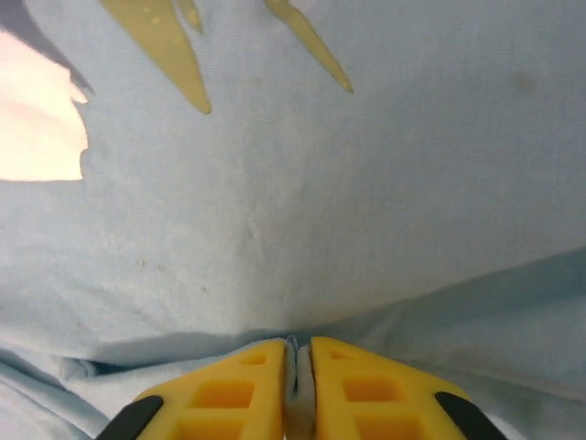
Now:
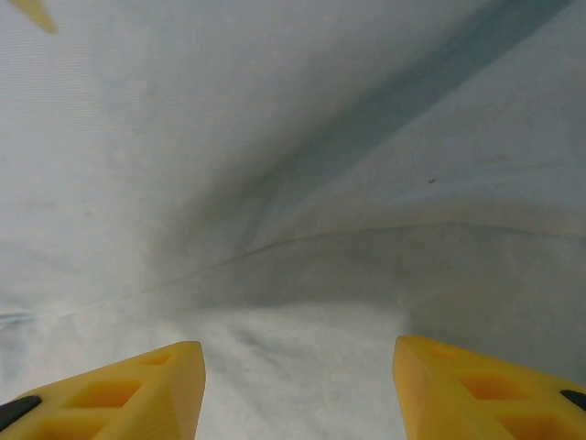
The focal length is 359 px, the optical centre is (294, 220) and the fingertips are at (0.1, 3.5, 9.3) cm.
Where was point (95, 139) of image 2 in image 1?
[228, 226]
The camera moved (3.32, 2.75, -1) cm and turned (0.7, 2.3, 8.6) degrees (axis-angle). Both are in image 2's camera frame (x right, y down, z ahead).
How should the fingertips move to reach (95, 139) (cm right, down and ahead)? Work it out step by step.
Same point in image 1: (228, 226)
Lens distortion: small
With the camera's turn undone = (228, 226) rotated by (-0.7, -2.3, -8.6) degrees = (215, 241)
Disparity in x = 215 − 95 = 120 px
Pixels from centre = 215 − 294 = -79 px
Depth = (focal length × move right − pixels from centre × move ahead) ÷ disparity = (359 × 3.32 − (-79) × (-1)) ÷ 120 = (1191.88 − 79) ÷ 120 = 1112.88 ÷ 120 = 9.3 cm
Right of the camera = (x − centre x) × depth ÷ focal length = (95 − 294) × 9.3 ÷ 359 = -5.2 cm
Down from the camera = (y − centre y) × depth ÷ focal length = (139 − 220) × 9.3 ÷ 359 = -2.1 cm
Offset = (right, down, depth) − fingertips = (-5.2, -2.1, 9.3) − (0.1, 3.5, 9.3) = (-5.3, -5.6, 0.0) cm
If I closed now, would that point be between the fingertips? no
